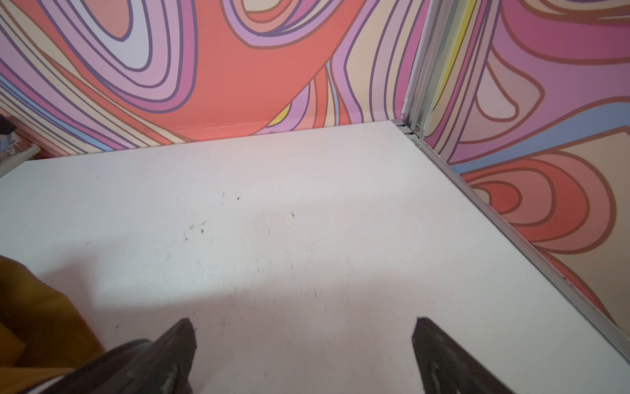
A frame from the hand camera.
more distant: point <60, 83> or point <452, 382>: Point <60, 83>
more distant of point <514, 235> / point <82, 266>: Point <514, 235>
nearer the camera, point <410, 248> or point <437, 391>: Point <437, 391>
point <284, 285> observed depth: 8.1 inches
true distance point <437, 391> to point <452, 382>: 0.4 inches
point <410, 248> → point <82, 266> length: 12.7 inches
point <60, 83> to point <514, 235> dist: 24.9 inches
